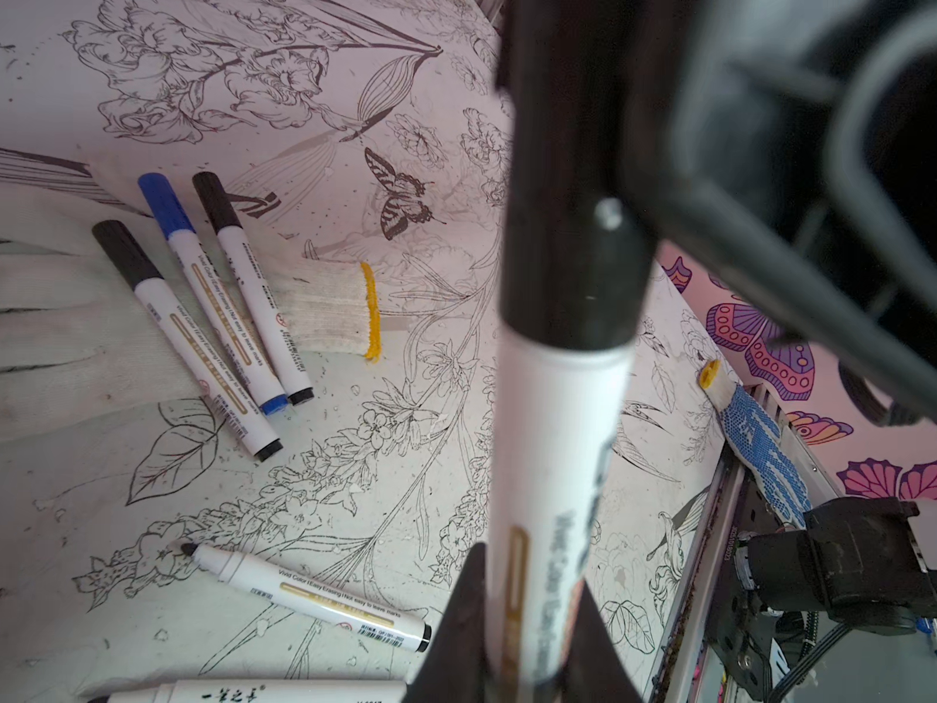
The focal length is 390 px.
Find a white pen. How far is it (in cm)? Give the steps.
Position in the image: (235, 335)
Opposite edges: (146, 174), (277, 410)
Size in pixels = √((277 − 146)² + (410 − 174)²) = 270 px
True size ≈ 14.0 cm
Depth = focal length × true size / size in pixels = 390 × 14.0 / 270 = 20.2 cm
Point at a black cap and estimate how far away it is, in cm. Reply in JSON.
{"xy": [129, 259], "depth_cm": 19.9}
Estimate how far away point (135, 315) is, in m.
0.201
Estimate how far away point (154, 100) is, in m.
0.259
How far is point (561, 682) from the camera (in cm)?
6.2
